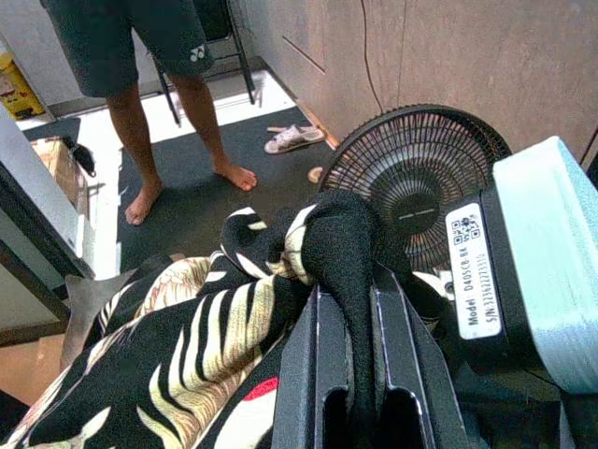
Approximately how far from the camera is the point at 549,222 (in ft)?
0.301

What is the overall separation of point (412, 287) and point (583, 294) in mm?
36

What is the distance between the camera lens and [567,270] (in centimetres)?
8.6

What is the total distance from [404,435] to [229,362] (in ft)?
0.193

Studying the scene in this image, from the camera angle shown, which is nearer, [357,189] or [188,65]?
[357,189]

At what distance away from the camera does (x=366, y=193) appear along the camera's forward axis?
0.592 meters

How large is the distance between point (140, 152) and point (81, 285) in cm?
41.5

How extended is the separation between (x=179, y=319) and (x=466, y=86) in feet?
2.485

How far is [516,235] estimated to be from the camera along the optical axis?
98 mm

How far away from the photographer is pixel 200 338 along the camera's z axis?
114mm

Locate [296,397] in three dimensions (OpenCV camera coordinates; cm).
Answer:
(-0.1, 3.0, 6.7)

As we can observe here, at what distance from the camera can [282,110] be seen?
1547mm

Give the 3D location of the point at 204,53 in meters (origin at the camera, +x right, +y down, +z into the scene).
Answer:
(-0.268, -0.465, 1.043)

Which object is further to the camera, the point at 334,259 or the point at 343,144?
the point at 343,144

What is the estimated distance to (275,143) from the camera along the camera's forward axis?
4.464 feet

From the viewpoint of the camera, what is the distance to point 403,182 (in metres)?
0.594

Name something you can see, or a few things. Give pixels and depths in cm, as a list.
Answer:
- black-and-cream leaf-patterned garment (187,326): 11.9 cm

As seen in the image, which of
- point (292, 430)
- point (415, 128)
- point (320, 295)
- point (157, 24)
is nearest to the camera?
point (292, 430)
